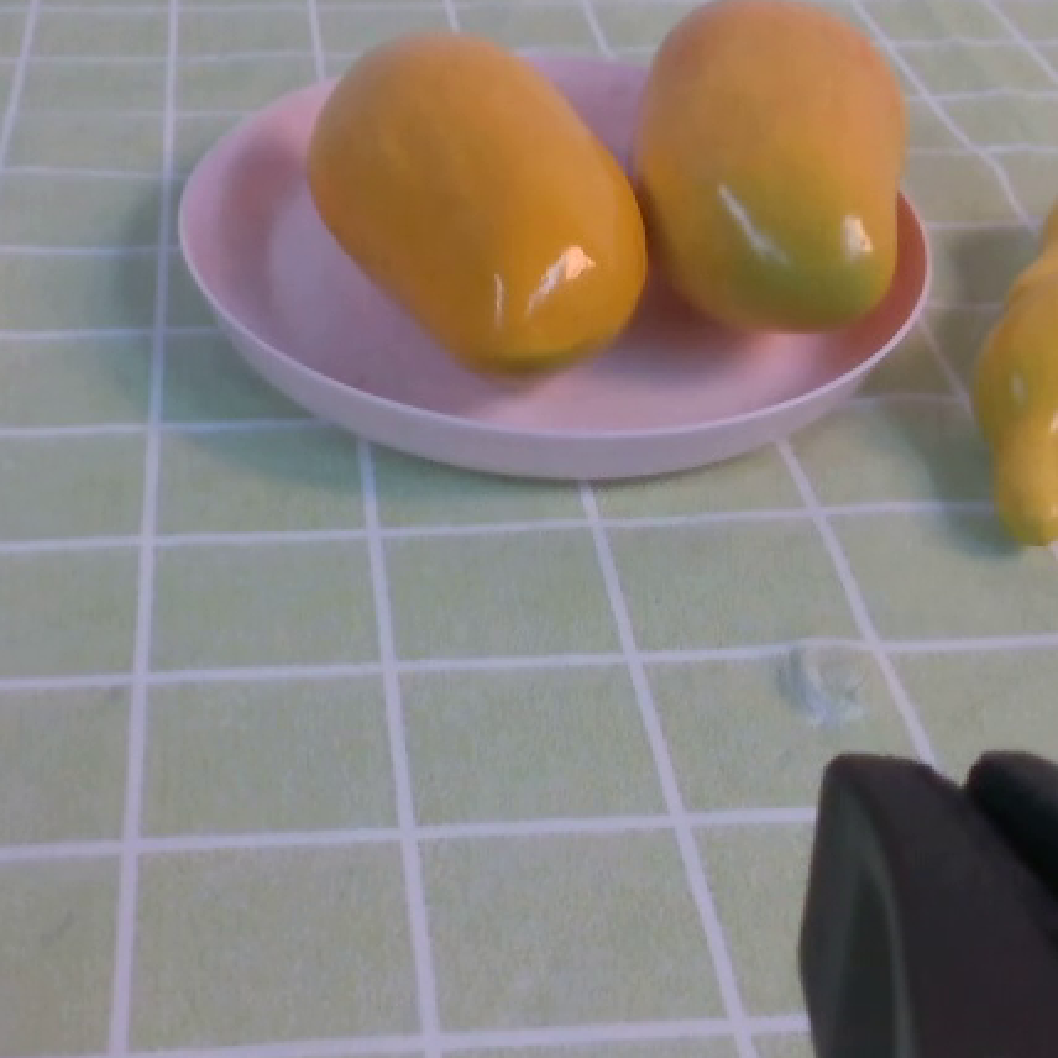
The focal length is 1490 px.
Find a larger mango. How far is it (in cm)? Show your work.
Position in the image: (465, 186)
Edge pixels: (385, 291), (580, 113)
Size in the image = √((580 - 385)² + (291 - 113)²) = 264 px
Physical size ≈ 6.4 cm
Depth = focal length × physical size / size in the image = 1490 × 6.4 / 264 = 36.1 cm
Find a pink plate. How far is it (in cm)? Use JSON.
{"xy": [685, 394], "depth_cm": 35.4}
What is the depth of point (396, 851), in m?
0.258
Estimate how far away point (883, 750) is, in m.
0.276
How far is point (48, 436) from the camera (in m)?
0.344
